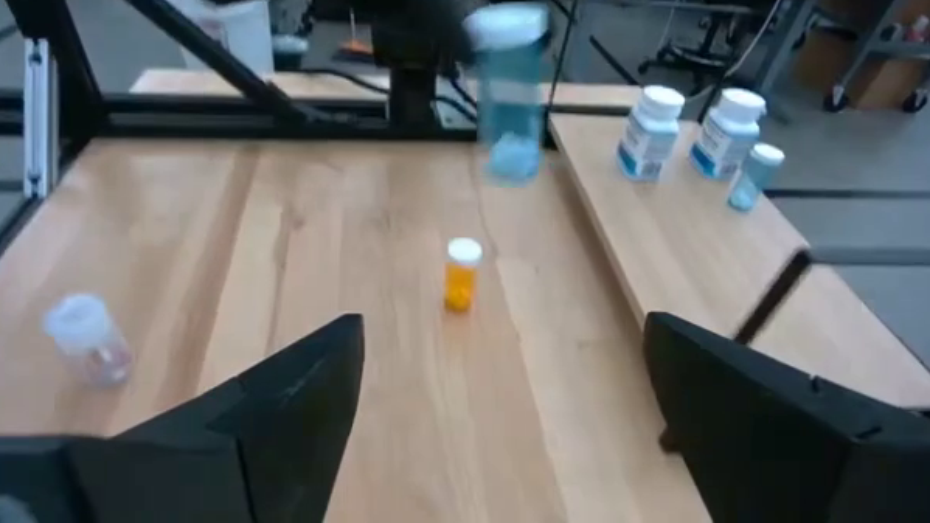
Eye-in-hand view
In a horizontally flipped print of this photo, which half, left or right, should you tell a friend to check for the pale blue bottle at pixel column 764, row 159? Left
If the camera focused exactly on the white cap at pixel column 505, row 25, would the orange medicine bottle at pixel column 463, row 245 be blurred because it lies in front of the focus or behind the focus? Behind the focus
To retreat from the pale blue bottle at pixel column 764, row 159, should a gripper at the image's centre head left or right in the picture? Left
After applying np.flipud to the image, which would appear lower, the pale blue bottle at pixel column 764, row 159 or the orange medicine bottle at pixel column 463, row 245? The pale blue bottle
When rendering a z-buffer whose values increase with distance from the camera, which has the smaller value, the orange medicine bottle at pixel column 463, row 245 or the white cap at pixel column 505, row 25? The white cap
